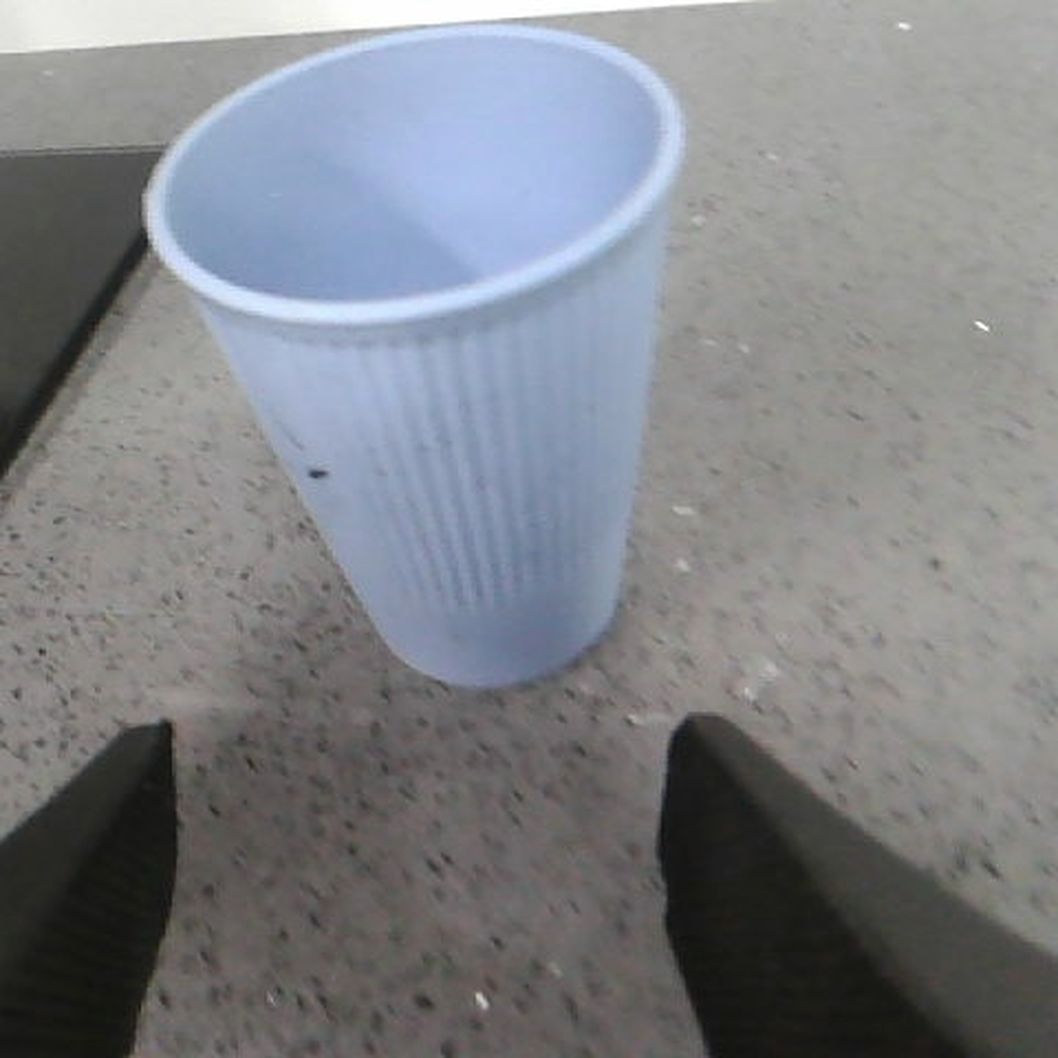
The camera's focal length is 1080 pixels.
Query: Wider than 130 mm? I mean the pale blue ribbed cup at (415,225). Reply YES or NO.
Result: NO.
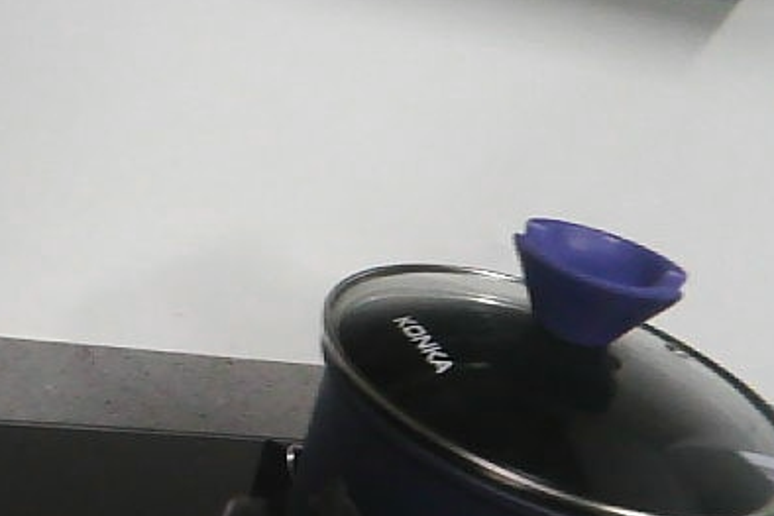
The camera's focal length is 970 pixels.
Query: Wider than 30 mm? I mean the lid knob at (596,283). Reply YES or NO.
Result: YES.
